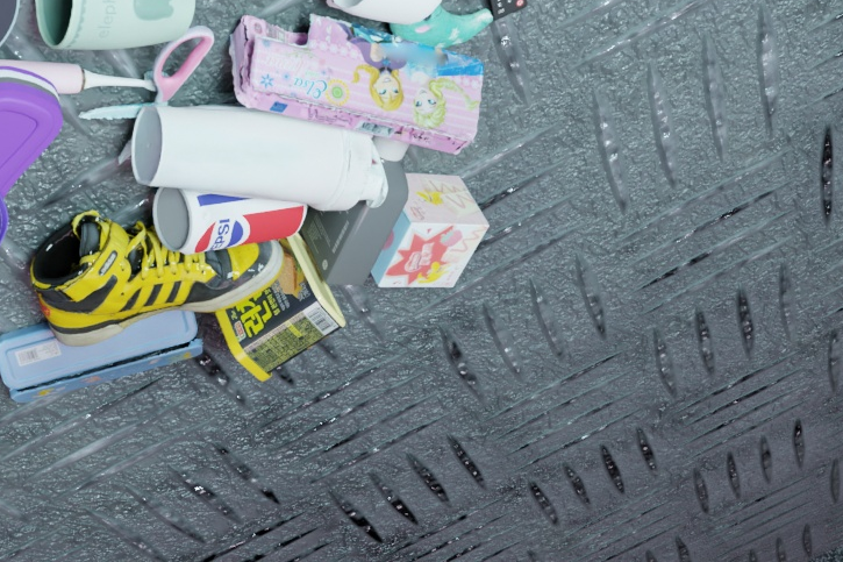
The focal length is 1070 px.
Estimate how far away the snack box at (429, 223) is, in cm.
109.8
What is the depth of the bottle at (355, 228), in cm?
103.3
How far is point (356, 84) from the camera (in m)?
0.879
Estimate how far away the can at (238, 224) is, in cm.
98.2
